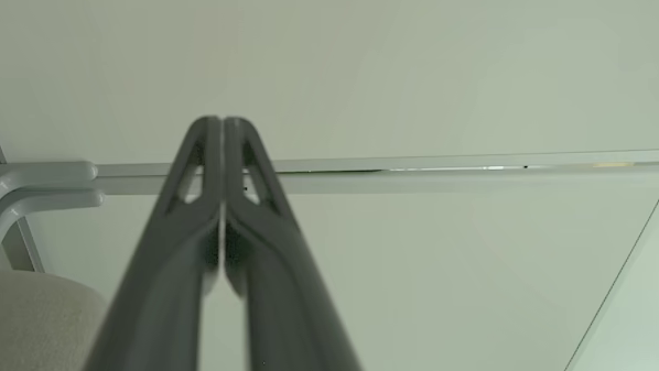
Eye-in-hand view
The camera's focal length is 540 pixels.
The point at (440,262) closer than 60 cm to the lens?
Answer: no
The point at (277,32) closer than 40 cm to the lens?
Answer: no
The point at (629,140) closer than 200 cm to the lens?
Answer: yes
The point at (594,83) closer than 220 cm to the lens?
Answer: yes
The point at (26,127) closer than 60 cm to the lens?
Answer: no
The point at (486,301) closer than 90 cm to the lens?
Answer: no
